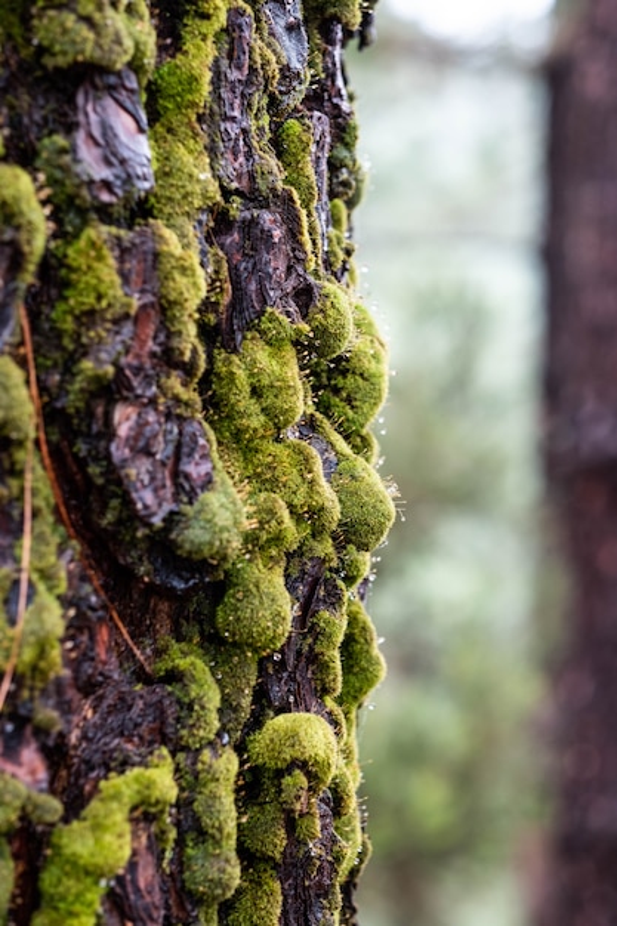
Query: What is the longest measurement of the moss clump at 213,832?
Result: It's 0.07 metres long.
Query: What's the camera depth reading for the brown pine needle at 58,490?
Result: It's about 0.53 metres away.
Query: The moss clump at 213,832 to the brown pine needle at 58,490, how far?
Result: Roughly 0.14 metres in a straight line.
